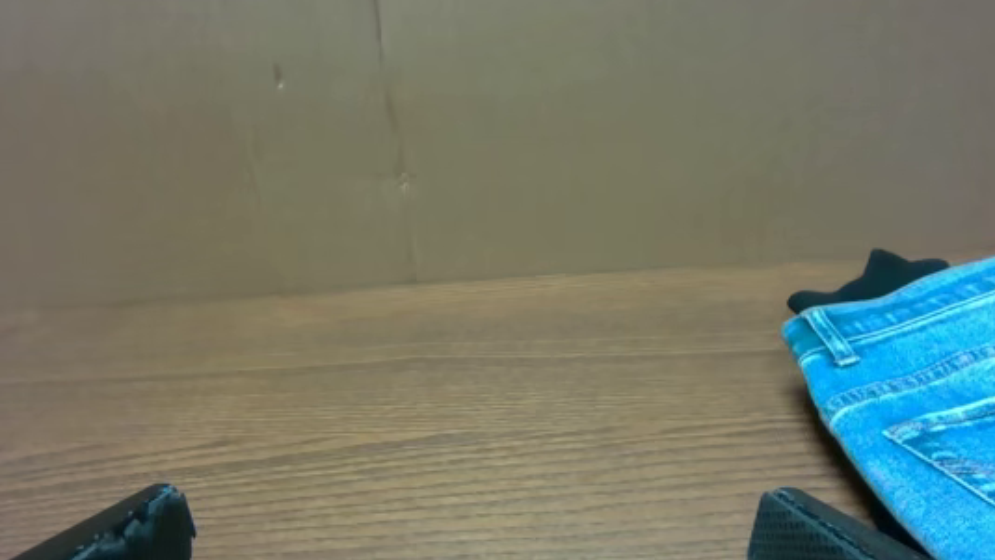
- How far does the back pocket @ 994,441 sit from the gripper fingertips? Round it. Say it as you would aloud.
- thirty-four centimetres
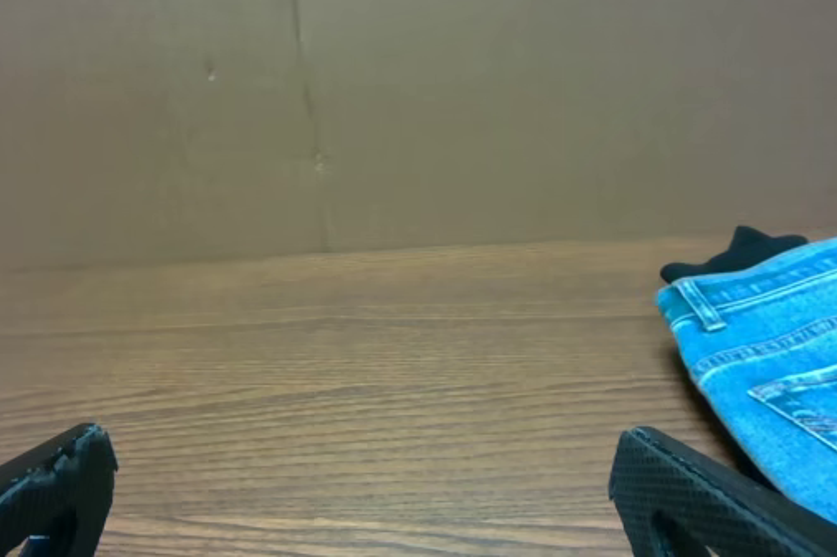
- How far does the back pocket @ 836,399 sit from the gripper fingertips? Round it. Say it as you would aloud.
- thirty-four centimetres
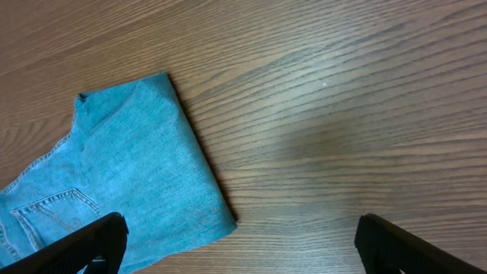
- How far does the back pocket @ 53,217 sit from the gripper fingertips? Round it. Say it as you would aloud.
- forty-three centimetres
